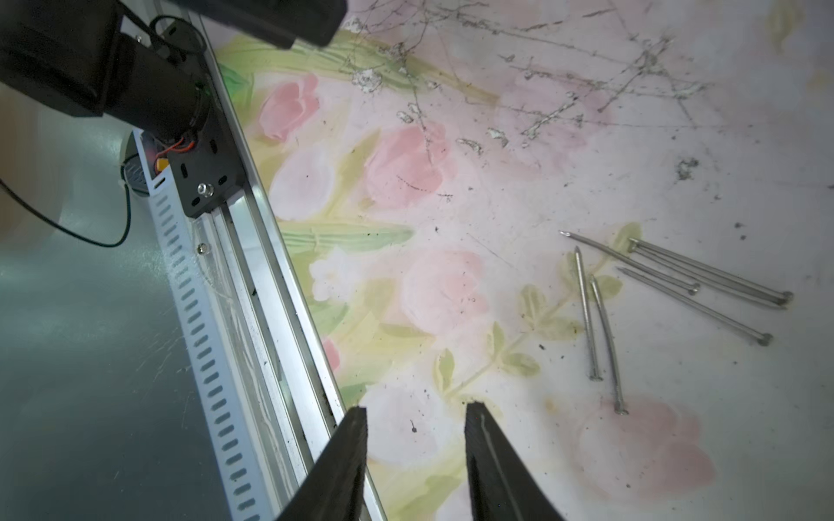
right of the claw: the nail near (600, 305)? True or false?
True.

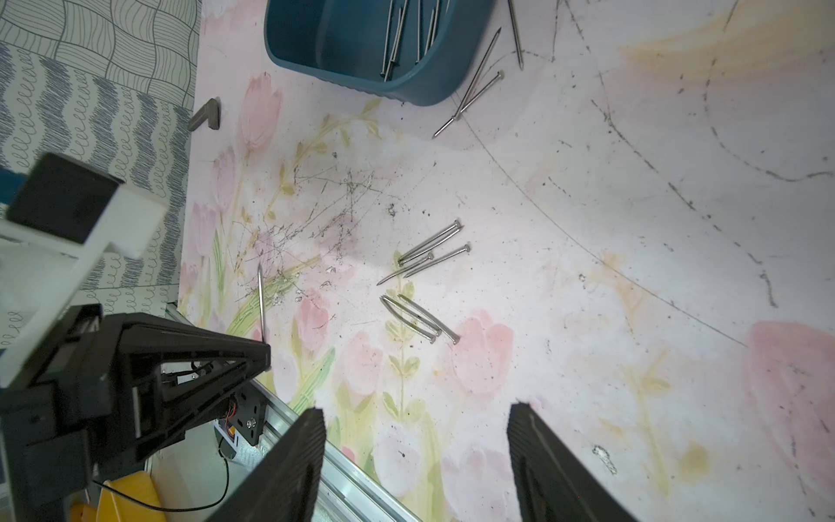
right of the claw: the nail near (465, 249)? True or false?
True.

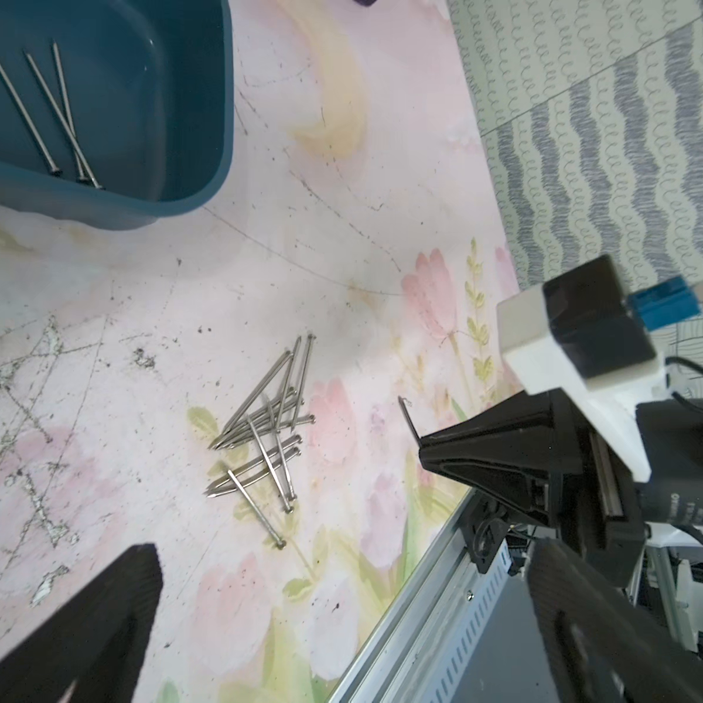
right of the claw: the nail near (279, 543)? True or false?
False.

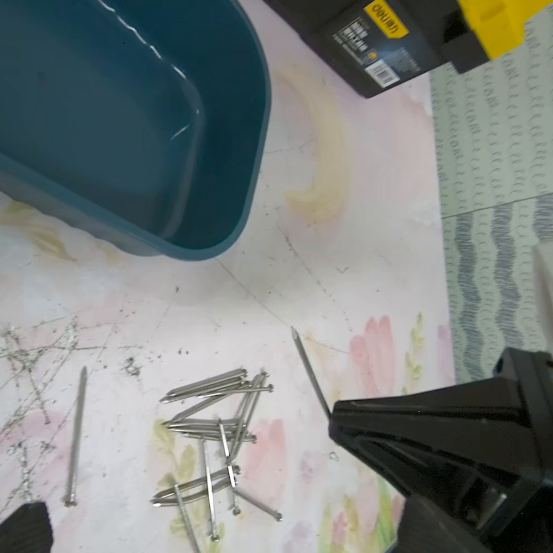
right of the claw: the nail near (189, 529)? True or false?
False.

